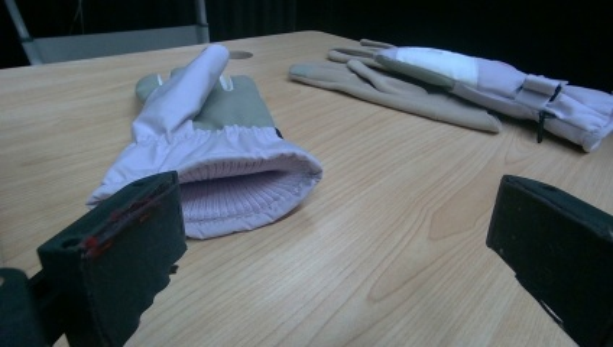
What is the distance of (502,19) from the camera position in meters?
0.581

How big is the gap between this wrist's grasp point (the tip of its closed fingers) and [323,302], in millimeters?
60

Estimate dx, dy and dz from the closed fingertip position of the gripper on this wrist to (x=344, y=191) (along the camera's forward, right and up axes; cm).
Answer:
(9.9, 1.6, -0.6)

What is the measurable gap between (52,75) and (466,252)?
1.475ft

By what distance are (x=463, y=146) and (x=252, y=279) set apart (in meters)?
0.218

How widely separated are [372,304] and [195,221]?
0.100 meters

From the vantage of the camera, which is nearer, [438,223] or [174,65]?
[438,223]

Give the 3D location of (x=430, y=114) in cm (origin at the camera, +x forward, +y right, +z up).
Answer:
(31.8, 12.7, 5.9)

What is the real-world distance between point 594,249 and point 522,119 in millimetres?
304

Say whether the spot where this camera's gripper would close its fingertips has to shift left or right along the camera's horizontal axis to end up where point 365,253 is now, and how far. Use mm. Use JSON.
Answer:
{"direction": "right", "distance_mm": 21}

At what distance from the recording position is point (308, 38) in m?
0.603

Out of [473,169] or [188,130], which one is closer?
[188,130]

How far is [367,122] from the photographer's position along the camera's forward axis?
30.5 cm

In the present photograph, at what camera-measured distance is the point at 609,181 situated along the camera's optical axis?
24.1cm

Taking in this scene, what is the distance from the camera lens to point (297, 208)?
19.4 centimetres

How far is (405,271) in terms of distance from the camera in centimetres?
15.9

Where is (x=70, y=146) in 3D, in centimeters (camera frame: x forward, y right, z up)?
(23.7, -17.9, 2.0)

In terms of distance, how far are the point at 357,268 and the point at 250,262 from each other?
5.4 cm

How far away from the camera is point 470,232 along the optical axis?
18.6 centimetres

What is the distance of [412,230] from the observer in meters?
0.184

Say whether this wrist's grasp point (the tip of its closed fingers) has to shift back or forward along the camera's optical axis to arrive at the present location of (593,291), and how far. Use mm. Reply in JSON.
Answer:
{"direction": "back", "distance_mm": 51}

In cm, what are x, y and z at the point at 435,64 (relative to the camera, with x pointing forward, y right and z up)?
(34.0, 14.3, 11.9)

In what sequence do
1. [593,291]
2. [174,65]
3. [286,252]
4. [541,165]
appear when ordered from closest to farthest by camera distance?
[593,291] < [286,252] < [541,165] < [174,65]

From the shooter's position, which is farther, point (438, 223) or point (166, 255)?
point (438, 223)

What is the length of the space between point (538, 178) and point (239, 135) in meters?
0.226

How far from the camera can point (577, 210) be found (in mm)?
66

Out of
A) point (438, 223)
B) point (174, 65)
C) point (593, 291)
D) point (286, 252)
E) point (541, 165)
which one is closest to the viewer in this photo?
point (593, 291)
